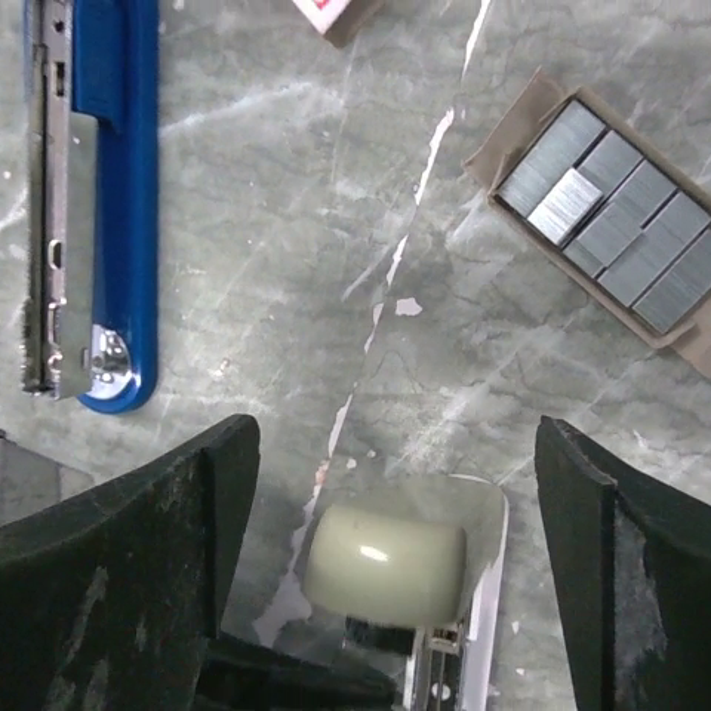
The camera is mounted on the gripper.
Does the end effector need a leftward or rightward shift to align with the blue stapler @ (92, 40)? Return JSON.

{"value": "left"}

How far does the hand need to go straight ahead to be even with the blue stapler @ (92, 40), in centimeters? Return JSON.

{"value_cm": 12.0}

